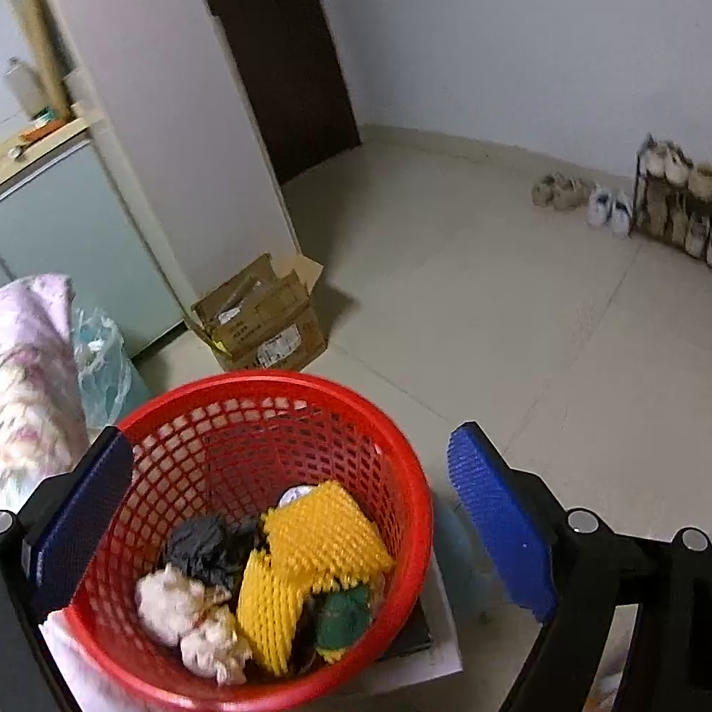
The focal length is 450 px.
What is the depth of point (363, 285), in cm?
137.2
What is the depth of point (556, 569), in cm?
6.2
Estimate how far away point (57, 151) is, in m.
0.982
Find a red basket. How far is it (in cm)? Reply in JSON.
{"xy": [228, 442], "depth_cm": 29.8}
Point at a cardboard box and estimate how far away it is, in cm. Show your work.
Location: (256, 321)
Opposite edges: (193, 312), (314, 312)
Apparent span = 314 - 193 = 121 px
True span ≈ 30.6 cm
Distance = focal length × true span / apparent span = 450 × 30.6 / 121 = 113.8 cm
